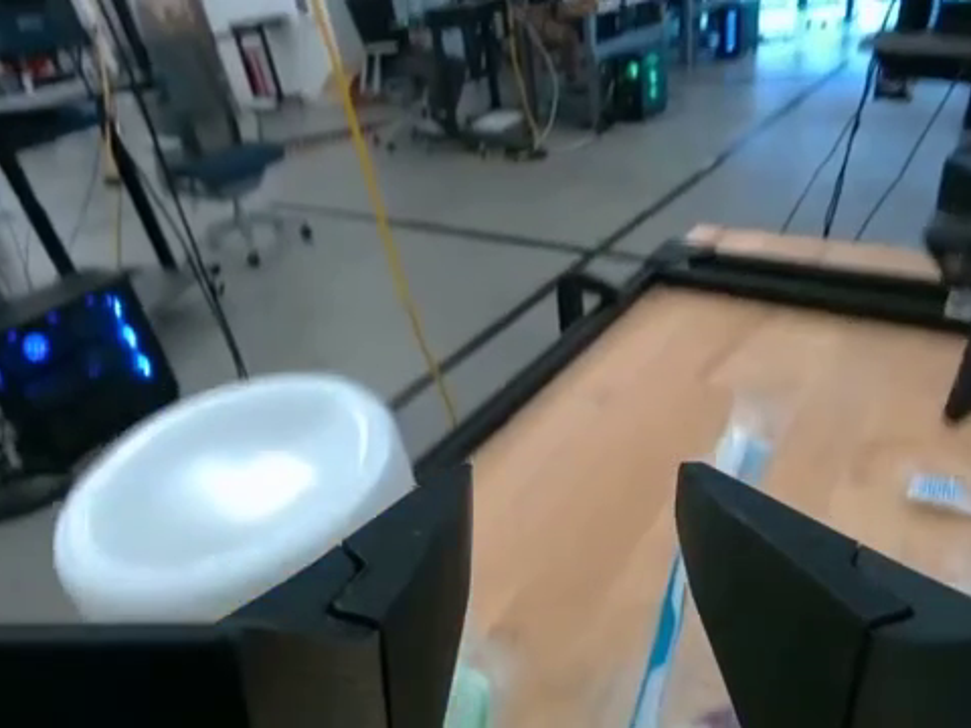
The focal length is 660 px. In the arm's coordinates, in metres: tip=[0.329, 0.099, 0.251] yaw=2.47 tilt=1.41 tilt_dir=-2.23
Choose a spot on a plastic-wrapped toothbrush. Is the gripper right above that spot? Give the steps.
Plastic-wrapped toothbrush: pixel (939, 492)
Where the gripper would land: below the image
Gap right in the image ≈ 0.247 m
Gap up in the image ≈ 0.247 m
Image right, in the arm's axes = (cos(yaw), sin(yaw)) = (cos(2.47), sin(2.47)) = (-0.783, 0.622)
Image up, in the arm's axes = (-sin(yaw), cos(yaw)) = (-0.622, -0.783)
Move = gap right × image right + gap up × image up = 0.247 × (-0.783, 0.622) + 0.247 × (-0.622, -0.783) = (-0.347, -0.040) m
Target = tip + move = (0.329, 0.099) + (-0.347, -0.040) = (-0.018, 0.059) m
Length of the move = √((-0.347)² + (-0.040)²) = 0.349 m
Lined up (within 0.02 m)? 0.349 ≥ 0.02, so no
